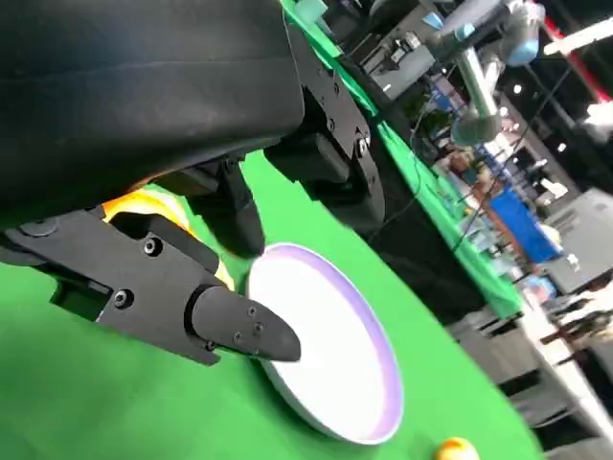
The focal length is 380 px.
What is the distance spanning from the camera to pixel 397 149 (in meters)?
1.035

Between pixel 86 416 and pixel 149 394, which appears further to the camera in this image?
pixel 149 394

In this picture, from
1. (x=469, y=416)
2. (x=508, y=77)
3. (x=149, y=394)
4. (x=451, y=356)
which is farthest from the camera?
(x=508, y=77)

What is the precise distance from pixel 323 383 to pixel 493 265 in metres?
0.922

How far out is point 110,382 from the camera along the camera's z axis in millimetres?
195

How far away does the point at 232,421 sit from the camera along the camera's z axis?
234 mm

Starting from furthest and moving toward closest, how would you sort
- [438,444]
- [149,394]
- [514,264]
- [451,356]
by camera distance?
[514,264], [451,356], [438,444], [149,394]

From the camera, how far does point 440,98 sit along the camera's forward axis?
5.066m

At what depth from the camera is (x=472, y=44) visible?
880 mm

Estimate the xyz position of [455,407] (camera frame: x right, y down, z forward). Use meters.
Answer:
(0.192, 0.237, 0.500)

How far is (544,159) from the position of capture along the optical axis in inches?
224.52

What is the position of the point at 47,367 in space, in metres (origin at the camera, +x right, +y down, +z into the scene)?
(-0.126, 0.065, 0.177)

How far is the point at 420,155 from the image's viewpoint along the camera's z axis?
1336mm

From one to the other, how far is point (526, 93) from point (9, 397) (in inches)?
262.27

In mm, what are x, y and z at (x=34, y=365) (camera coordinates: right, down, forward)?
(-130, 63, 174)

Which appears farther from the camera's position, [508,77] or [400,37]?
[508,77]

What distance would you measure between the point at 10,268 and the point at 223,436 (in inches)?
5.89

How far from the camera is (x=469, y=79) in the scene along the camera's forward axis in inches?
58.19

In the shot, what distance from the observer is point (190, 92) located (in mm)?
68

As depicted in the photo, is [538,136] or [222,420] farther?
[538,136]

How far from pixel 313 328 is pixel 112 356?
0.195 meters

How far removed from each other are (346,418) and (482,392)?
0.411 metres

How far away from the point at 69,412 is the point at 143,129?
0.172 metres
